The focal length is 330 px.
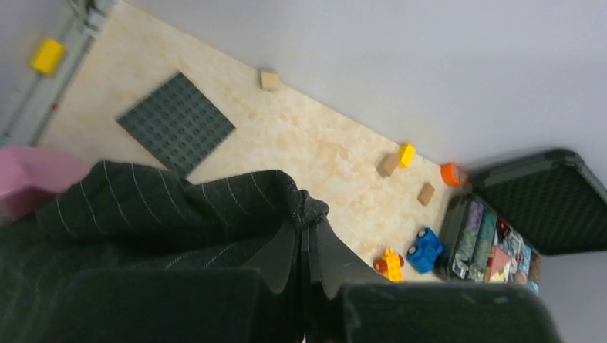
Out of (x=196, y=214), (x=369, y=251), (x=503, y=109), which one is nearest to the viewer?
(x=196, y=214)

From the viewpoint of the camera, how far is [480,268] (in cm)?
73.4

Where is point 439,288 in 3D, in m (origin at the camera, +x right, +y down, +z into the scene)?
(0.013, 0.012, 0.033)

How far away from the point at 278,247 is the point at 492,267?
804 millimetres

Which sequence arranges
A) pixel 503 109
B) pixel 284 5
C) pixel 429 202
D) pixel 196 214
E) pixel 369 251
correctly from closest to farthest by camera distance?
pixel 196 214, pixel 284 5, pixel 503 109, pixel 369 251, pixel 429 202

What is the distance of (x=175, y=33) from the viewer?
55.7 cm

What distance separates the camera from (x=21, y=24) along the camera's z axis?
0.417 m

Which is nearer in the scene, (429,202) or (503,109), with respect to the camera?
(503,109)

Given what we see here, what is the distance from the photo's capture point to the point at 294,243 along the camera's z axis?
9.8 cm

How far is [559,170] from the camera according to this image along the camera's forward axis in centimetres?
63.9

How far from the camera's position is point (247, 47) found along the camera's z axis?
571 mm

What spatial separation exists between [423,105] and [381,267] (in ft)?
1.065

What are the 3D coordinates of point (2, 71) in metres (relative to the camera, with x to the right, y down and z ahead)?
(-0.386, -0.129, 0.426)

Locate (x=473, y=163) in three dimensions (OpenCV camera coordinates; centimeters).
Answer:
(40.7, -2.0, 78.8)

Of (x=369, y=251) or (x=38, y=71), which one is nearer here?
(x=38, y=71)

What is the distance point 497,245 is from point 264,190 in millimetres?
796

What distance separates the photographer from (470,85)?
0.543 m

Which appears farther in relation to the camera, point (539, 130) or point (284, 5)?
point (539, 130)

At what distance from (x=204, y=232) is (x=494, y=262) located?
2.554 feet

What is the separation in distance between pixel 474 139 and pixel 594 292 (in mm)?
529

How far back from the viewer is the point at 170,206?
0.545 feet

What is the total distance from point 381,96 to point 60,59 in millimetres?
530

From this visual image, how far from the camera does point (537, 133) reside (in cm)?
62.4
